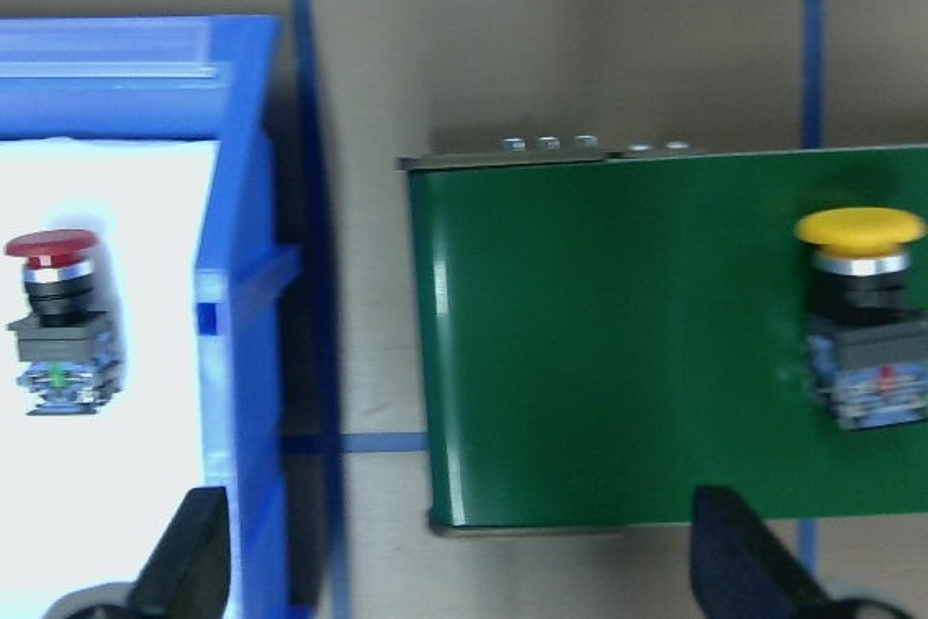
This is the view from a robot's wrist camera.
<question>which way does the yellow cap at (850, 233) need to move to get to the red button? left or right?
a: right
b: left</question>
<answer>b</answer>
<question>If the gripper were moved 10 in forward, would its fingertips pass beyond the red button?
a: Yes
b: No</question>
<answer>a</answer>
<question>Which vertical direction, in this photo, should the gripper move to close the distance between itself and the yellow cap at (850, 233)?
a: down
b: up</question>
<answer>b</answer>
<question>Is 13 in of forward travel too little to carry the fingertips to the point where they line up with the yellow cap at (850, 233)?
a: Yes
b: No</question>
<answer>b</answer>
